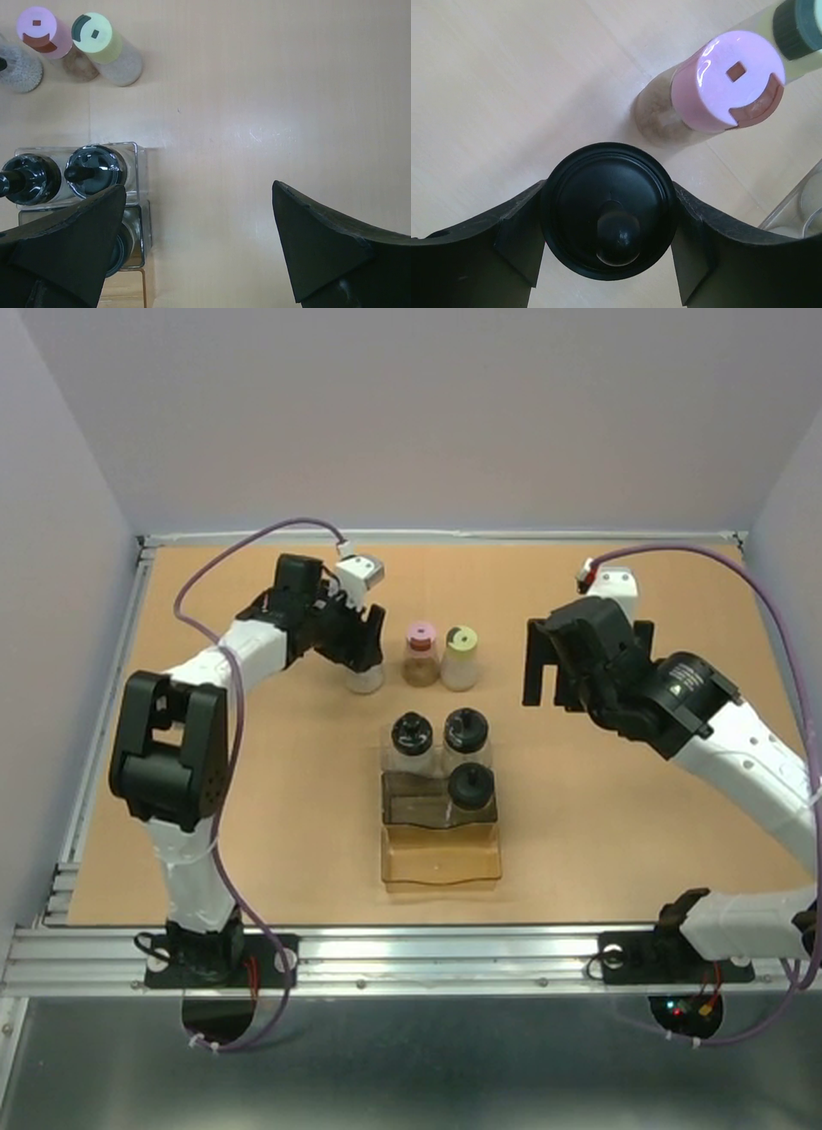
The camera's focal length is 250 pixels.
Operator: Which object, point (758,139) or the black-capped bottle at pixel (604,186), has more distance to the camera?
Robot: point (758,139)
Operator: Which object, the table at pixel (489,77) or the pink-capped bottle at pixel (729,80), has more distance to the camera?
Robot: table
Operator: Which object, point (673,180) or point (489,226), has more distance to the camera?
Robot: point (673,180)
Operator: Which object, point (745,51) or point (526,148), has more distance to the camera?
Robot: point (526,148)
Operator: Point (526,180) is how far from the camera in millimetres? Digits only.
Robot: 209
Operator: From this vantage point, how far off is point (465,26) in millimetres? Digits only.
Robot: 203
